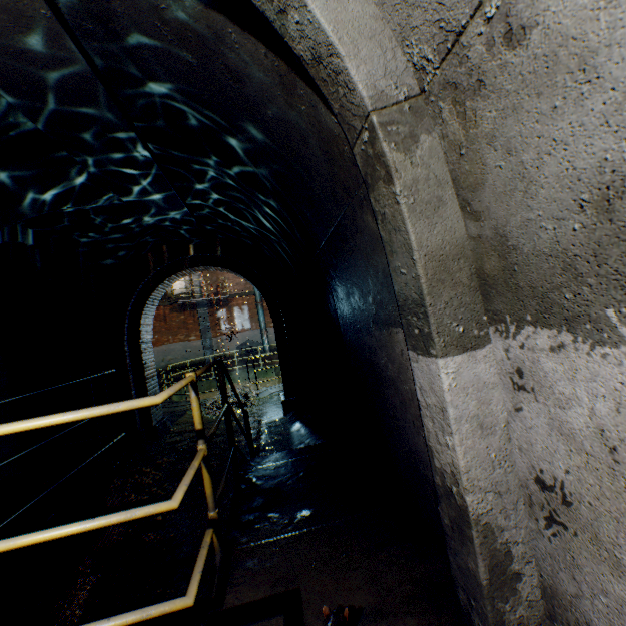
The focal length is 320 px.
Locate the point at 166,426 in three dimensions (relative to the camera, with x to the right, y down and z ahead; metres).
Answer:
(-3.75, 2.90, 8.24)

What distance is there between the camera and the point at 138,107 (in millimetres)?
3194

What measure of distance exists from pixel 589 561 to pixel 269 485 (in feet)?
8.43

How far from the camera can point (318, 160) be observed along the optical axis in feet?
7.81

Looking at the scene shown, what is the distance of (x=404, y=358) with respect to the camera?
2.04 metres

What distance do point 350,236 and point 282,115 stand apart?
1.00m

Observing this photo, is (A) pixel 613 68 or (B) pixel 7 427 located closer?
(A) pixel 613 68

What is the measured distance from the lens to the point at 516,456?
118cm

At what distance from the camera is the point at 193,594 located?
1543 millimetres

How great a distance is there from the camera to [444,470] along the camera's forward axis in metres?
1.30

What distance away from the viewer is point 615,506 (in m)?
0.84

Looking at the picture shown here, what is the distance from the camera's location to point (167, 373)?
65.0ft

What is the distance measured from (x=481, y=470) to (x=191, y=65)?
3195mm

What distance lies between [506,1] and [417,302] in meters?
0.87

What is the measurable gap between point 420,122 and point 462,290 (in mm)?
648

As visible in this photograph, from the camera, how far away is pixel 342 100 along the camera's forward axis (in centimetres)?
131

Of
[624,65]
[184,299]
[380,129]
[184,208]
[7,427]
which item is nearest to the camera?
[624,65]

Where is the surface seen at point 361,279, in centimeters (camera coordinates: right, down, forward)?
(38, -26, 255)

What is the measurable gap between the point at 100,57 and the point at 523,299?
3.51 meters

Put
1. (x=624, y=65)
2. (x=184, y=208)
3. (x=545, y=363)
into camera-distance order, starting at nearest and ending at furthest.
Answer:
1. (x=624, y=65)
2. (x=545, y=363)
3. (x=184, y=208)

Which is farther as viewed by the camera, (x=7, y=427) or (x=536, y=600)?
(x=7, y=427)

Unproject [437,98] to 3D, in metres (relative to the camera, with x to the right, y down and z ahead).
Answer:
(0.44, -0.76, 1.13)

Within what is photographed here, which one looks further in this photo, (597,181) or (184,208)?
(184,208)
